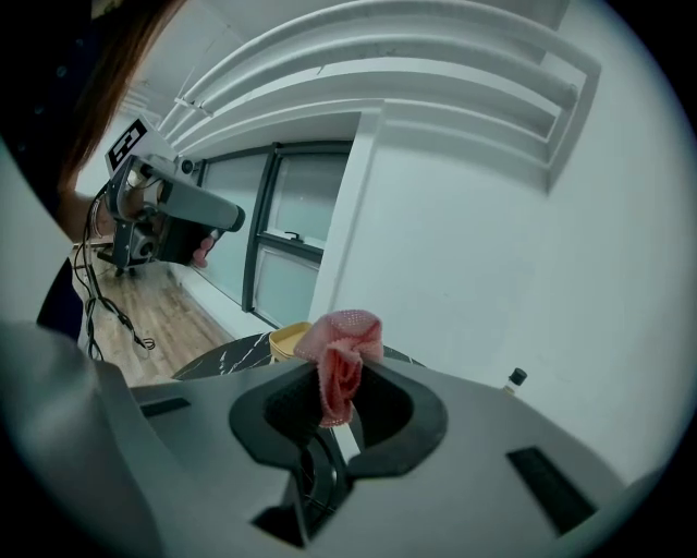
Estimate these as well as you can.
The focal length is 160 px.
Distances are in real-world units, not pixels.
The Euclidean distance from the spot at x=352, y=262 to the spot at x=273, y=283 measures 97.8 cm.
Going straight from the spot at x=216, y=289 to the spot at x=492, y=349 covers 275.1 cm.
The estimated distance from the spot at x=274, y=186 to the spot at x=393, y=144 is 114.9 cm.
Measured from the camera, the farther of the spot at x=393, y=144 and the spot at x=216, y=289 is the spot at x=216, y=289.
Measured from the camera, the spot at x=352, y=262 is 87.3 cm away.
